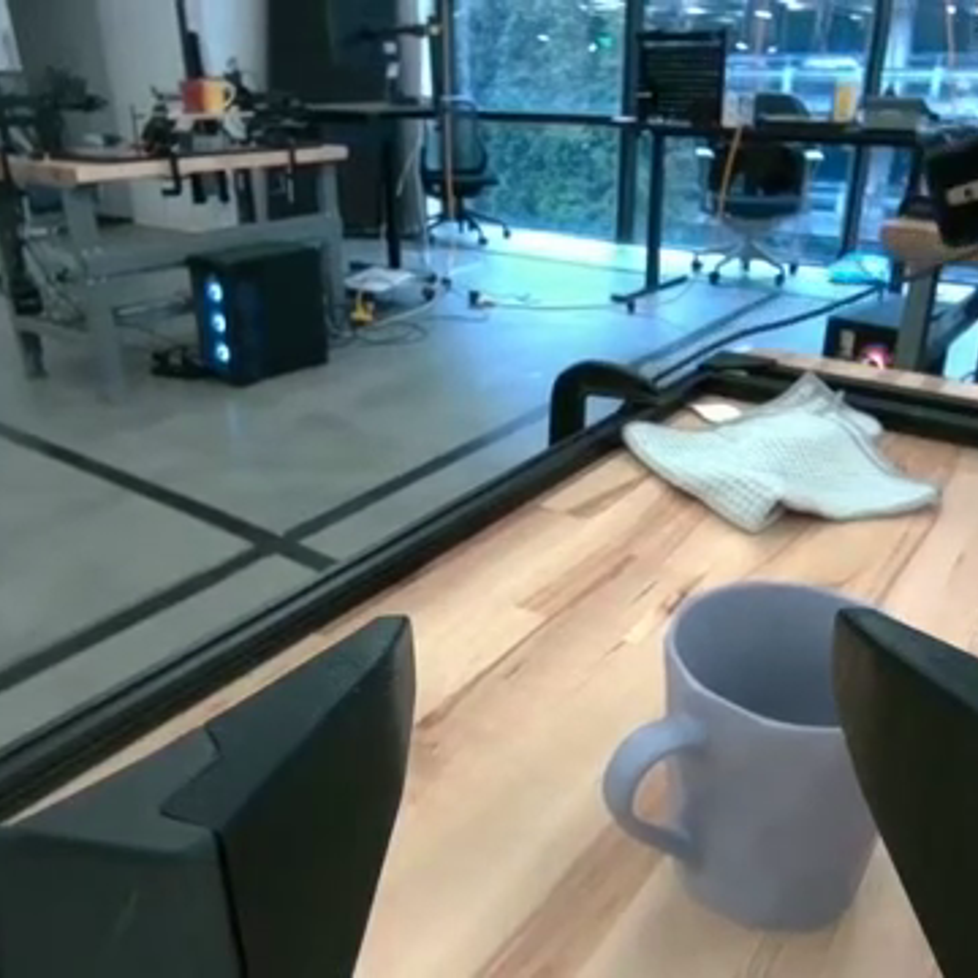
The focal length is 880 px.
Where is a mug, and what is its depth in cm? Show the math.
Location: (767, 832)
Edge pixels: (719, 590), (748, 926)
Apparent size = √((748 − 719)² + (926 − 590)²) = 337 px
True size ≈ 11.9 cm
Depth = focal length × true size ÷ apparent size = 880 × 11.9 ÷ 337 = 31.1 cm
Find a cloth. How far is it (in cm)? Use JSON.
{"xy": [781, 460], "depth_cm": 65.2}
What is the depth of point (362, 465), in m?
2.70
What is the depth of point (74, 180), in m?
2.83
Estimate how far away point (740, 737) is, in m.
0.27
